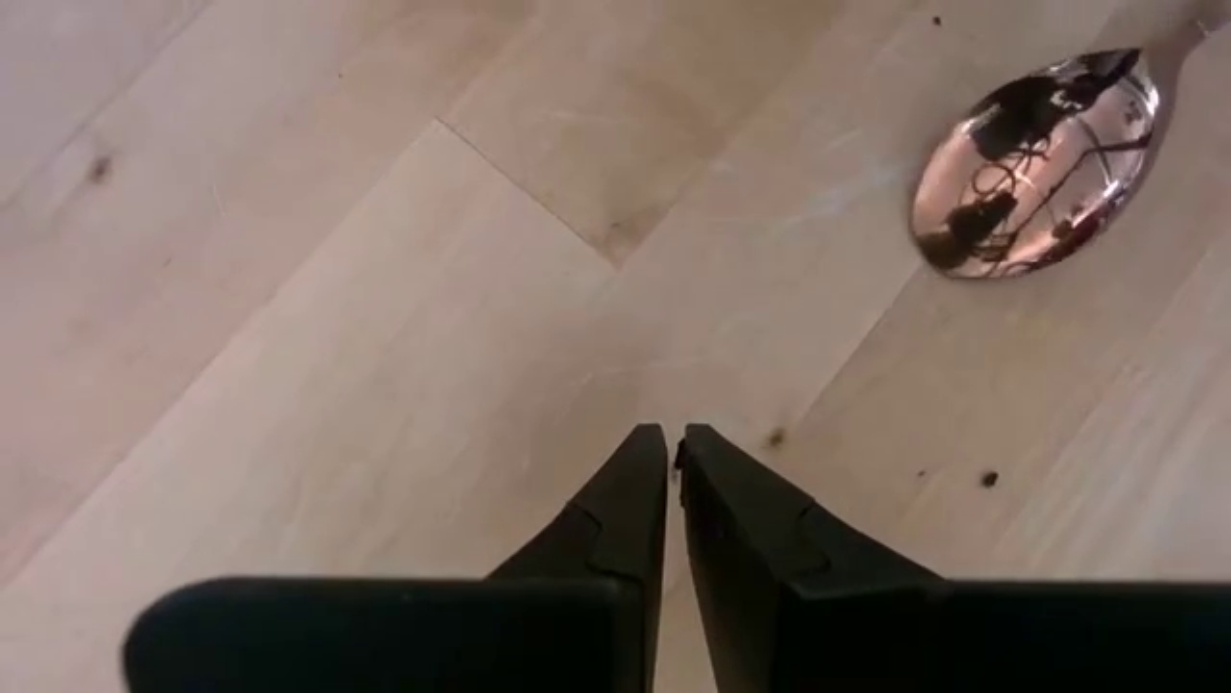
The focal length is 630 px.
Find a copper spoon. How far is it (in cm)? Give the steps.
Location: (1033, 139)
Edges: (1022, 79), (1135, 192)
Size in the image = √((1135 - 1022)² + (192 - 79)²) = 160 px
Real size ≈ 3.3 cm
Distance from the camera = focal length × real size / size in the image = 630 × 3.3 / 160 = 13.0 cm
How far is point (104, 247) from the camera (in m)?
0.113
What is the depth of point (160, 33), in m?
0.117
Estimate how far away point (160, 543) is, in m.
0.110
